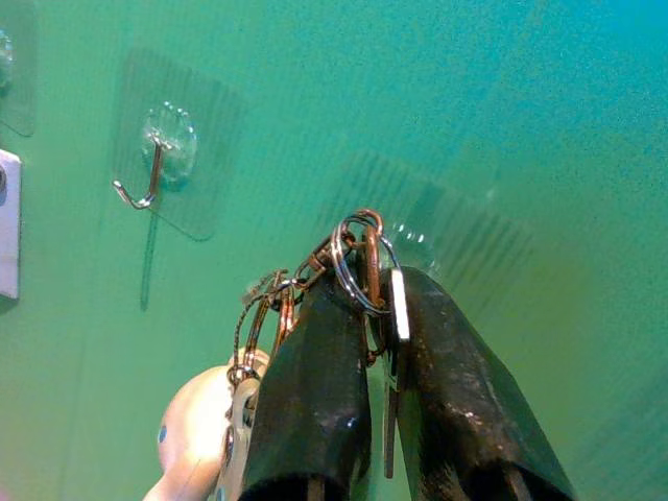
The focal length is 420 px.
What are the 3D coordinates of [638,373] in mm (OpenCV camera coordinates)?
(75, 31, 104)

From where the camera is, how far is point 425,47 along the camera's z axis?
0.347ft

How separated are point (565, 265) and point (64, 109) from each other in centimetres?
19.0

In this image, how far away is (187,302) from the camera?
0.553ft

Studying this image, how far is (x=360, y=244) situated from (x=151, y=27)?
10.7cm

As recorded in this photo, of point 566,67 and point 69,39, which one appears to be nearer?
point 566,67

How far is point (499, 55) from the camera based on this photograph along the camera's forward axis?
0.099 metres

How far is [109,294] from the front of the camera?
0.192 meters

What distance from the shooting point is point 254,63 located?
0.128 meters

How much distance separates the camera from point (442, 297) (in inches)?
3.27

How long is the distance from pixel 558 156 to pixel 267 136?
0.082 m

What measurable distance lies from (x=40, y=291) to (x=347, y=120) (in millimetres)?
193

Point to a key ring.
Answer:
(359,261)

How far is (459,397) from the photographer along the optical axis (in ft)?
0.200

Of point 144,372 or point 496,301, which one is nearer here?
point 496,301

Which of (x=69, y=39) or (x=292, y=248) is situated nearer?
(x=292, y=248)

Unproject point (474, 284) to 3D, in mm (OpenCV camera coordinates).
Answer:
(39, 11, 117)

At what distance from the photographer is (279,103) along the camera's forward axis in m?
0.128
